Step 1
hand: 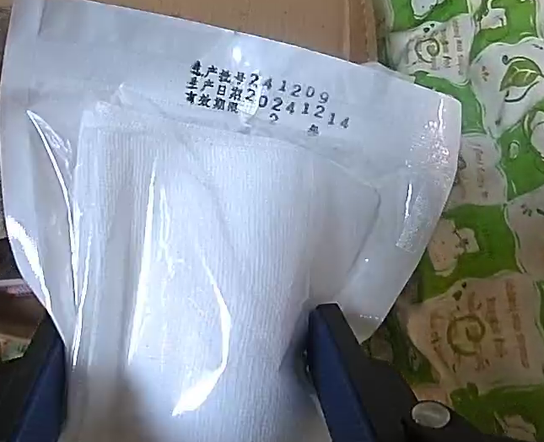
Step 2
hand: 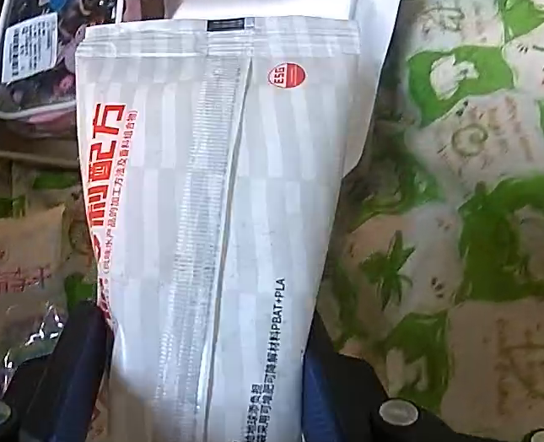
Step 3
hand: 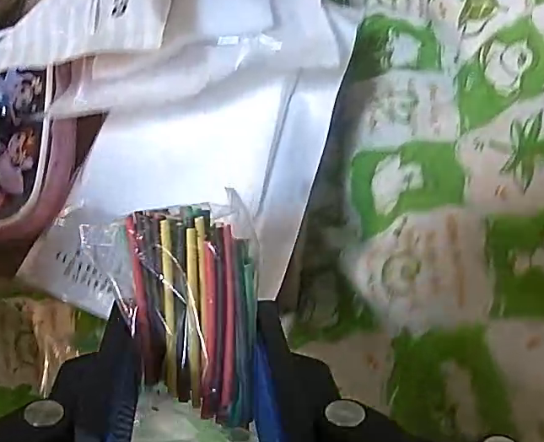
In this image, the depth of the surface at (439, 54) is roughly 0.21 m.
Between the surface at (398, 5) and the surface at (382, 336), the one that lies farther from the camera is the surface at (398, 5).
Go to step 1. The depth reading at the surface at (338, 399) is 0.09 m.
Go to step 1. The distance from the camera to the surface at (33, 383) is 0.08 m.
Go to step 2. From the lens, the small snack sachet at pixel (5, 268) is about 0.19 m away.
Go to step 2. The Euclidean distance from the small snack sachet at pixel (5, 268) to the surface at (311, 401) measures 0.15 m.
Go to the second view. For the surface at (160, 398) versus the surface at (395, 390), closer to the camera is the surface at (160, 398).
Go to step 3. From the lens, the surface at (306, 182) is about 0.17 m away.
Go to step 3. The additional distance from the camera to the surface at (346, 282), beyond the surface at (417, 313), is 0.04 m.
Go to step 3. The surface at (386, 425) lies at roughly 0.08 m from the camera.
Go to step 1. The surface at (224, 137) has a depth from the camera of 0.11 m.
